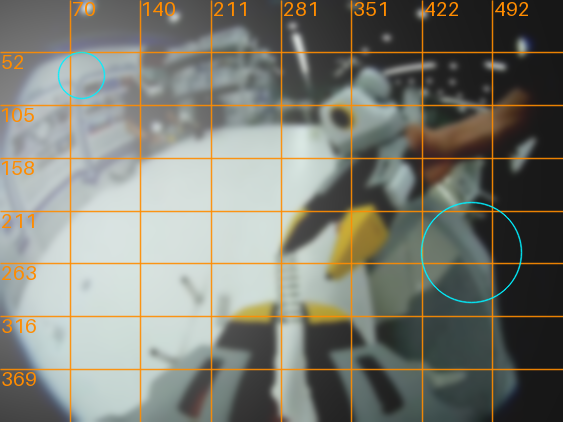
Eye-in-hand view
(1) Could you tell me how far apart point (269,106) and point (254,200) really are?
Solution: Roughly 344.7 cm.
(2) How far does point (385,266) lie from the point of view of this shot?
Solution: Roughly 28.9 cm.
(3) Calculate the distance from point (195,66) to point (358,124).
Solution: Roughly 399.9 cm.
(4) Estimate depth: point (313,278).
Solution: Roughly 29.1 cm.
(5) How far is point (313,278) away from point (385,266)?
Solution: Roughly 13.4 cm.
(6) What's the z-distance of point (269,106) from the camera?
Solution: Roughly 322.0 cm.
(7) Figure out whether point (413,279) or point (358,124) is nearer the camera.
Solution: Point (358,124).
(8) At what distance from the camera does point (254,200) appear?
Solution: Roughly 48.8 cm.
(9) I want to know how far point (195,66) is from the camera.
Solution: Roughly 241.9 cm.
